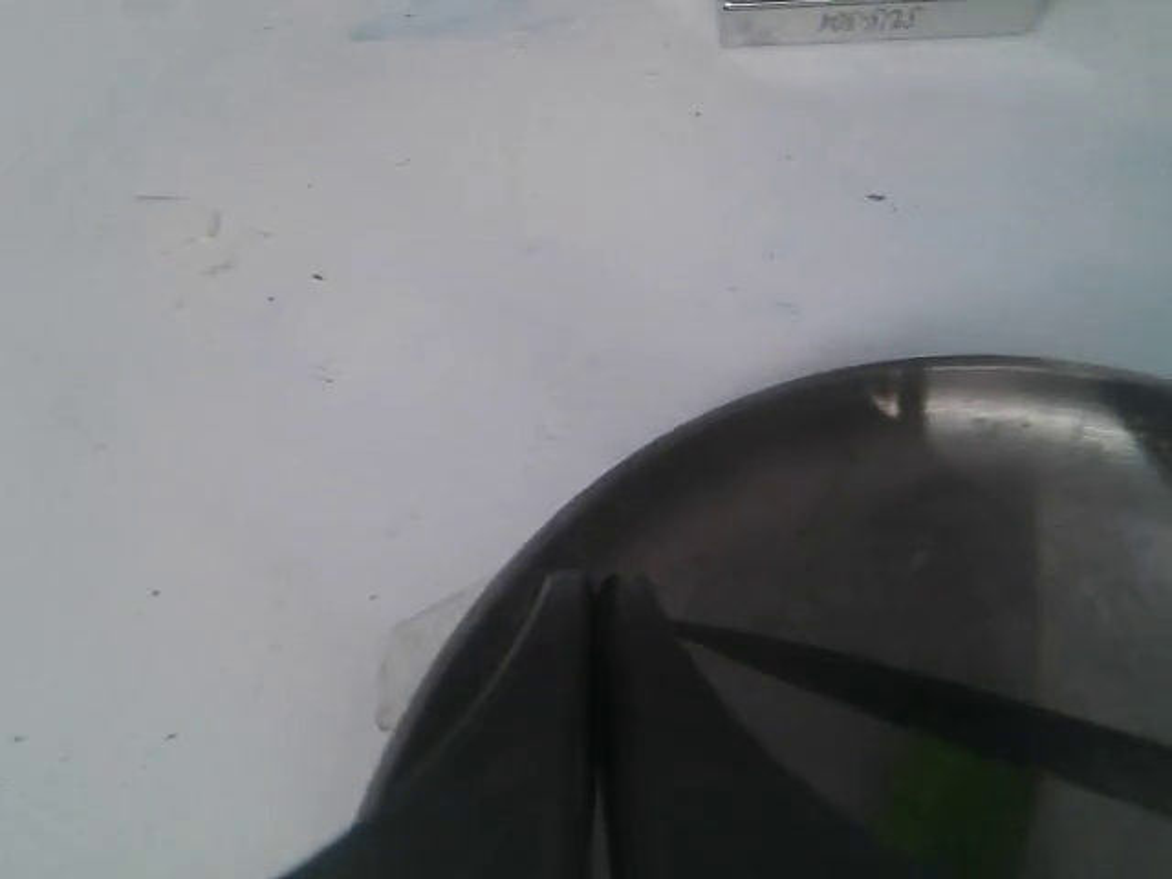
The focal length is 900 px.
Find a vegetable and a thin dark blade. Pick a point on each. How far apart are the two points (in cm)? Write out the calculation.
Vegetable: at (953, 806), depth: about 18.2 cm
Thin dark blade: at (879, 693), depth: about 19.4 cm
Offset in the image plane: about 2.1 cm
Depth offset = 19.4 - 18.2 = 1.2 cm
Straight-line distance = sqrt(offset in the image plane^2 + depth offset^2) = sqrt(2.1^2 + 1.2^2) = 2.4 cm
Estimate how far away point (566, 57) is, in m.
0.32
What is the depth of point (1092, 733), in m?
0.19
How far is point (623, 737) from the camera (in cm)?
7.9
